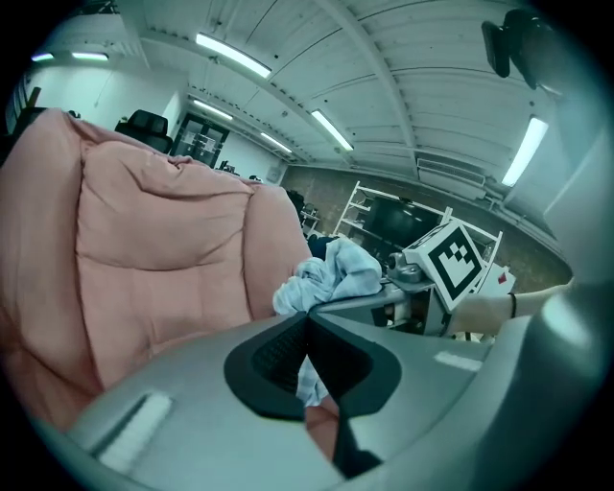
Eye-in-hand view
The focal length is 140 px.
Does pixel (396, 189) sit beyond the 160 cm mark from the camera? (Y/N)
Y.

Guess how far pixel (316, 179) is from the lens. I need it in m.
Around 5.182 m.

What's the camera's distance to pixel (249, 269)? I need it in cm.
Around 35.0 cm.

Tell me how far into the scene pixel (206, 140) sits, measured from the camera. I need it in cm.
Around 422.3 cm.

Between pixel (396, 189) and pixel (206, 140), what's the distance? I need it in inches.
Around 268.3 in.

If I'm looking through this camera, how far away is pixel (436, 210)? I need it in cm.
Around 210.0 cm.

